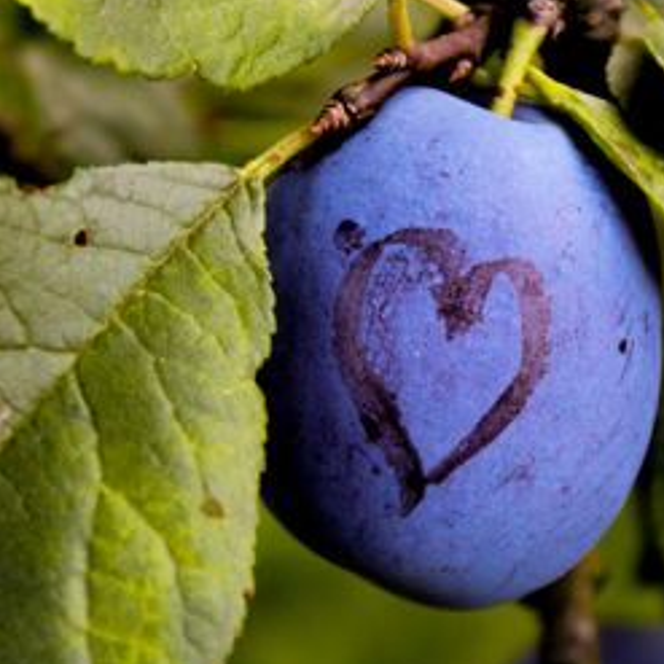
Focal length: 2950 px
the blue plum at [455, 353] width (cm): 3
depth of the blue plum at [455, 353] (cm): 25
